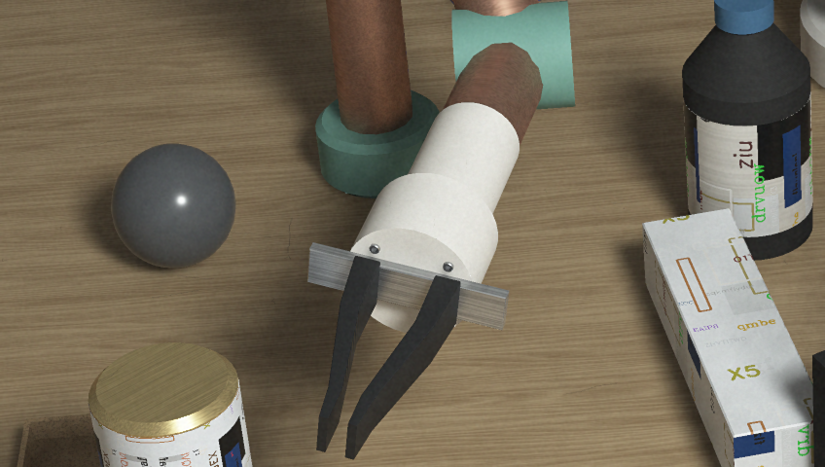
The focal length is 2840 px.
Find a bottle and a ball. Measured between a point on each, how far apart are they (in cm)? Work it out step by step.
Bottle: pixel (750, 128), depth ≈ 143.8 cm
Ball: pixel (173, 205), depth ≈ 148.4 cm
Difference across the image ≈ 29.9 cm
Depth difference = 148.4 − 143.8 = 4.6 cm
Distance = √(difference across the image² + depth difference²) = √(29.9² + 4.6²) = 30.3 cm
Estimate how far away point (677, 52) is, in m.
1.667
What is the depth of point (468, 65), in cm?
137.4
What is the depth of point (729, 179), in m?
1.458
